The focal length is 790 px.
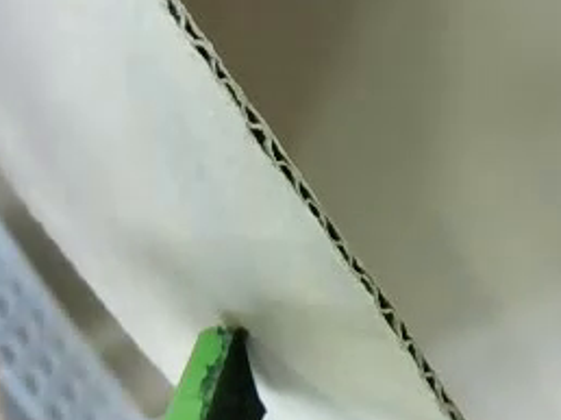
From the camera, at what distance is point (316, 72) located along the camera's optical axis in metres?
0.282

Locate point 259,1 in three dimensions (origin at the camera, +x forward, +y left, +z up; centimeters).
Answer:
(27.3, 0.9, 7.3)

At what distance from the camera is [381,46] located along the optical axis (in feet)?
0.892

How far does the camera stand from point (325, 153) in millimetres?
296

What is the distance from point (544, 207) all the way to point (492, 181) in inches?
0.91

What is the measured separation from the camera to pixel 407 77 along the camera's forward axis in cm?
27.5

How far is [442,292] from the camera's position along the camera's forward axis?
0.314m

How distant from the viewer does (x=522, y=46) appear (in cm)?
26.1

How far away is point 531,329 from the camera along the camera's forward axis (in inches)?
12.40

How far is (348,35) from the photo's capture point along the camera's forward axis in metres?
0.273

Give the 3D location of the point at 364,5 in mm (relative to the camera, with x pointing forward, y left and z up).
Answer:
(266, -28, 70)

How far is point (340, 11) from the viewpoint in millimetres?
269

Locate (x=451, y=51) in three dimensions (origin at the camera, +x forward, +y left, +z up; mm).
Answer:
(267, -59, 55)
